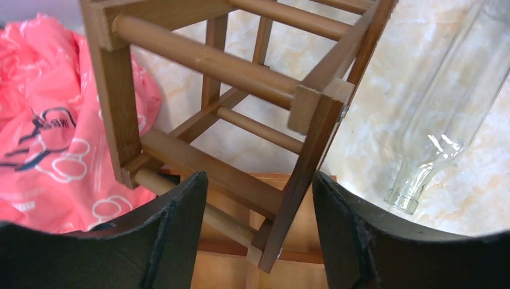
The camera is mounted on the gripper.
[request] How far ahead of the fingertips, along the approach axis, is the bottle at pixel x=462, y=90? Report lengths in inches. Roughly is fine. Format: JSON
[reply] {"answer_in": 6}
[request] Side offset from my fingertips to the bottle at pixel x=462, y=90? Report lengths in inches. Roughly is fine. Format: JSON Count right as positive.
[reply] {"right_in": 9}
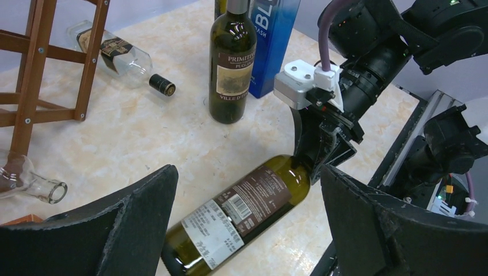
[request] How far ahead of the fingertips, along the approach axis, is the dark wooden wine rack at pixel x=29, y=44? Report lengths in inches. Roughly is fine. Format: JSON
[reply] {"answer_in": 9}
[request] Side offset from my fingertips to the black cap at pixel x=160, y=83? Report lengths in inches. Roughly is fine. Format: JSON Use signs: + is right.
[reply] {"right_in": -7}
